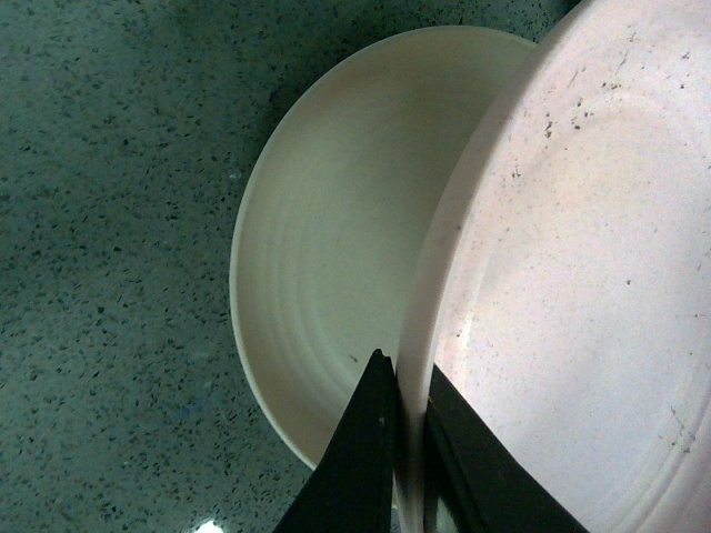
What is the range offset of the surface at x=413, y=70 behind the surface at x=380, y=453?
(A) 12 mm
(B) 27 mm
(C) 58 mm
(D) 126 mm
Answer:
D
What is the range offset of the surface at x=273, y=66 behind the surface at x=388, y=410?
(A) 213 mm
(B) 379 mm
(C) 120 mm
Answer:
C
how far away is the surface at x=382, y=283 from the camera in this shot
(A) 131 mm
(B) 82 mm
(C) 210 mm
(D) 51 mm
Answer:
C
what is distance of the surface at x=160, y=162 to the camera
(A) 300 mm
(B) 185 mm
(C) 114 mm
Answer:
B
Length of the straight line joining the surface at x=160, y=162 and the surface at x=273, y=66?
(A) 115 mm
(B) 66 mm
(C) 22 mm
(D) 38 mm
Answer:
B
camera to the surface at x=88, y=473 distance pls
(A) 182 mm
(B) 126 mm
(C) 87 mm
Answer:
A
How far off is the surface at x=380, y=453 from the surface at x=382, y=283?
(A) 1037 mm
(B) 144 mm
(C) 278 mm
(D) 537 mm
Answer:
B
